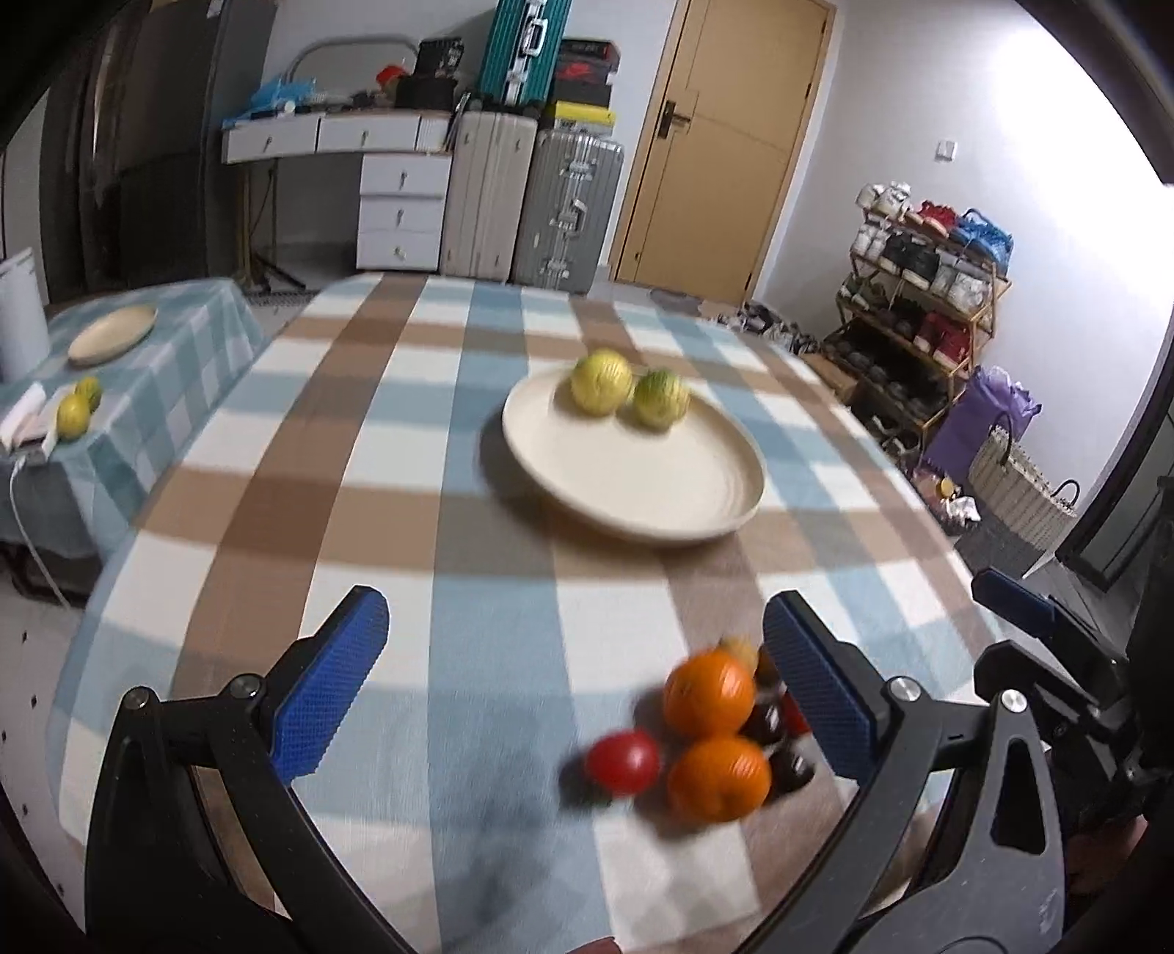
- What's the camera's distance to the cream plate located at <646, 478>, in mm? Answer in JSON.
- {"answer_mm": 327}
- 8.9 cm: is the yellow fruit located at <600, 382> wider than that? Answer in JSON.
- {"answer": false}
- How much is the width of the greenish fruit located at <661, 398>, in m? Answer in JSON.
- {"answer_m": 0.047}
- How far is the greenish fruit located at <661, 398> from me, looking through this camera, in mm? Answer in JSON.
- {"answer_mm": 361}
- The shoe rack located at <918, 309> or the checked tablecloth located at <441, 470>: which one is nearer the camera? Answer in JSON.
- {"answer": "checked tablecloth"}
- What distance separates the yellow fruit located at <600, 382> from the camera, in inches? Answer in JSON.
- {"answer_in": 14.0}
